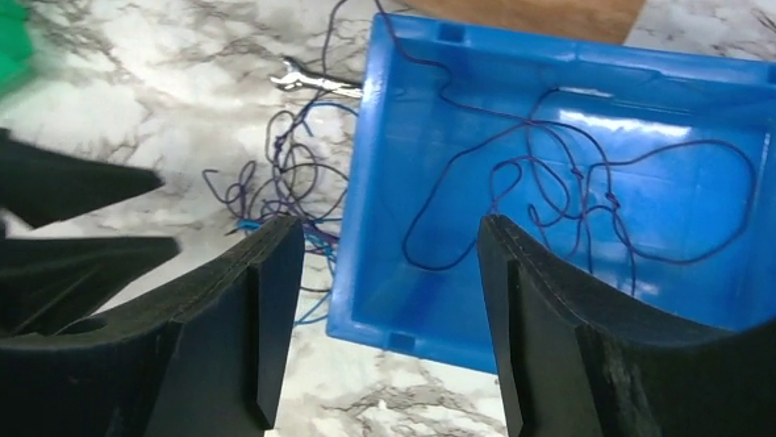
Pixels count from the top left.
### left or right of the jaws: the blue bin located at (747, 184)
right

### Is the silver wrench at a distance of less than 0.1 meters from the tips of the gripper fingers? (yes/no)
no

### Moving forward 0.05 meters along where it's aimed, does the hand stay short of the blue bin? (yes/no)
yes

